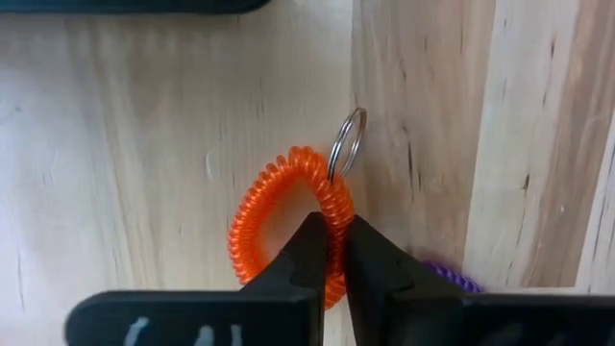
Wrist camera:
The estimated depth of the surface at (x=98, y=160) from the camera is four inches.
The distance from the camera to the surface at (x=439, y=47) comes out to four inches.
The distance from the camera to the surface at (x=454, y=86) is four inches.
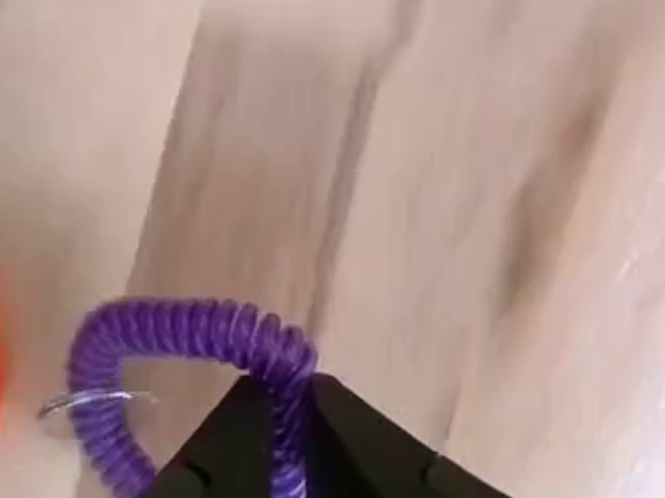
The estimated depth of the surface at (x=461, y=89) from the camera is six inches.
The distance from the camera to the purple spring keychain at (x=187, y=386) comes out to five inches.
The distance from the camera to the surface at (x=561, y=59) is six inches.
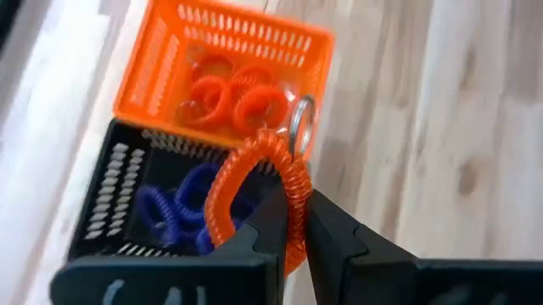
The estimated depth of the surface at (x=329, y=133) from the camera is eleven inches.
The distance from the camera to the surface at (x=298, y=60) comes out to ten inches.
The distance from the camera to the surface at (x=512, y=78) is twelve inches.
